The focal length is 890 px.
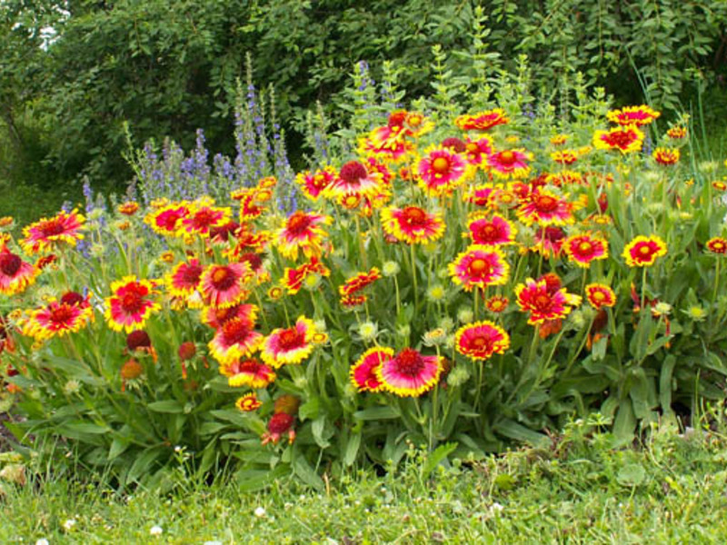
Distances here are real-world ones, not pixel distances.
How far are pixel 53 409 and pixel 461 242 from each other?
1.37 metres

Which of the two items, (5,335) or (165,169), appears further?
(165,169)

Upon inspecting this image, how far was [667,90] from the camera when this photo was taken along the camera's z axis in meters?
5.62

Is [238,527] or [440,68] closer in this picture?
[238,527]

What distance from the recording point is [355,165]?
2.34 m

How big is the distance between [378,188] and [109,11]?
19.6ft

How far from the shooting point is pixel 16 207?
7.64m

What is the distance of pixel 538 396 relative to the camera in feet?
8.05

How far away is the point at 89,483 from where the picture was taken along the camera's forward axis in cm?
259

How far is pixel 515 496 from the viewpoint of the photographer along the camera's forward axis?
219 centimetres

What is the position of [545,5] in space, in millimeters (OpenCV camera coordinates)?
(1307, -1913, 6359)

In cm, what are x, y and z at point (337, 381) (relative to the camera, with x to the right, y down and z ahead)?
(-7, 29, 239)

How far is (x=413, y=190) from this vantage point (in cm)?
284

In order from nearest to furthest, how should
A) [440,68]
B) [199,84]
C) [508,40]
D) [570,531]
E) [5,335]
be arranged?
[570,531]
[5,335]
[440,68]
[508,40]
[199,84]

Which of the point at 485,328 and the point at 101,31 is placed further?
the point at 101,31

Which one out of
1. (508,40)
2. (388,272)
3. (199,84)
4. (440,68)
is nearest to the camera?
(388,272)

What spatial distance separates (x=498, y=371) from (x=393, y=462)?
1.51 feet

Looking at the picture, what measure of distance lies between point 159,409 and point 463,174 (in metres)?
1.08

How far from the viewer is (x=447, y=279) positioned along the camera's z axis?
2.56m

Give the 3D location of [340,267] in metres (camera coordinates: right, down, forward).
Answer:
(-0.07, -0.01, 2.61)

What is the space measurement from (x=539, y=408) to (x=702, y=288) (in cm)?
63

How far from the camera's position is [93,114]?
7.41 metres

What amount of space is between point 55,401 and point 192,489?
20.5 inches
